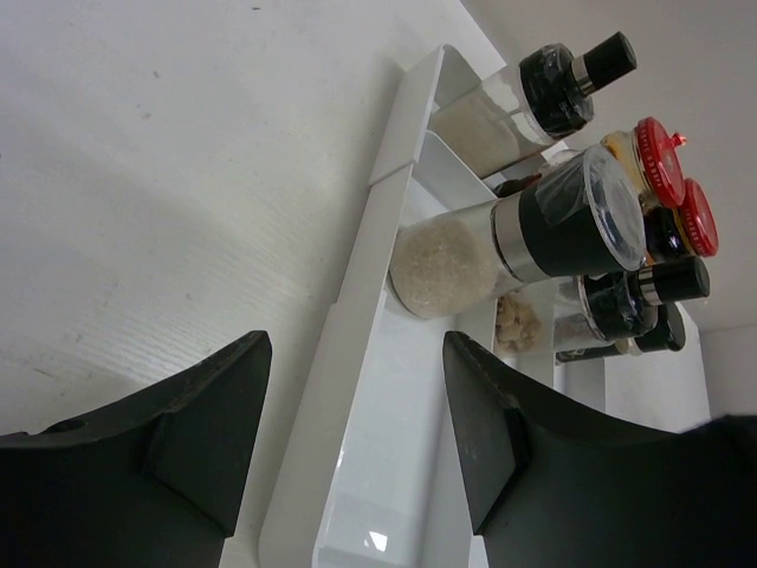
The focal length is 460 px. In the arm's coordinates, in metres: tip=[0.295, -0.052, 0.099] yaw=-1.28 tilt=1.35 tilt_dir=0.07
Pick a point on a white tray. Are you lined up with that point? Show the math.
White tray: at (369, 496)
Going straight down, the gripper lands at: (227, 379)
Error right in the image ~ 0.087 m
Error up in the image ~ -0.051 m
Image right, in the arm's axes = (cos(yaw), sin(yaw)) = (cos(-1.28), sin(-1.28)) = (0.287, -0.958)
Image up, in the arm's axes = (-sin(yaw), cos(yaw)) = (0.958, 0.287)
Move = error right * image right + error up * image up = 0.087 * (0.287, -0.958) + (-0.051) * (0.958, 0.287) = (-0.024, -0.098) m
New position = tip + move = (0.295, -0.052) + (-0.024, -0.098) = (0.271, -0.150) m
Length of the move = sqrt((-0.024)**2 + (-0.098)**2) = 0.101 m
Lined up (within 0.02 m)? 0.101 >= 0.02, so no
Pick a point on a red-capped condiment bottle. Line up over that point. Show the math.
Red-capped condiment bottle: at (645, 150)
Going straight down, the gripper lands at: (227, 379)
Error right in the image ~ 0.206 m
Error up in the image ~ 0.158 m
Image right, in the arm's axes = (cos(yaw), sin(yaw)) = (cos(-1.28), sin(-1.28)) = (0.287, -0.958)
Image up, in the arm's axes = (-sin(yaw), cos(yaw)) = (0.958, 0.287)
Move = error right * image right + error up * image up = 0.206 * (0.287, -0.958) + 0.158 * (0.958, 0.287) = (0.210, -0.152) m
New position = tip + move = (0.295, -0.052) + (0.210, -0.152) = (0.505, -0.204) m
Length of the move = sqrt(0.210**2 + (-0.152)**2) = 0.259 m
Lined up to begin with (within 0.02 m)? 0.259 >= 0.02, so no
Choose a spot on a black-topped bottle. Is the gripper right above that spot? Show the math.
Black-topped bottle: at (535, 101)
Going straight down, the gripper lands at: (227, 379)
Error right in the image ~ 0.134 m
Error up in the image ~ 0.178 m
Image right, in the arm's axes = (cos(yaw), sin(yaw)) = (cos(-1.28), sin(-1.28)) = (0.287, -0.958)
Image up, in the arm's axes = (-sin(yaw), cos(yaw)) = (0.958, 0.287)
Move = error right * image right + error up * image up = 0.134 * (0.287, -0.958) + 0.178 * (0.958, 0.287) = (0.209, -0.077) m
New position = tip + move = (0.295, -0.052) + (0.209, -0.077) = (0.504, -0.129) m
Length of the move = sqrt(0.209**2 + (-0.077)**2) = 0.223 m
Lined up (within 0.02 m)? 0.223 >= 0.02, so no
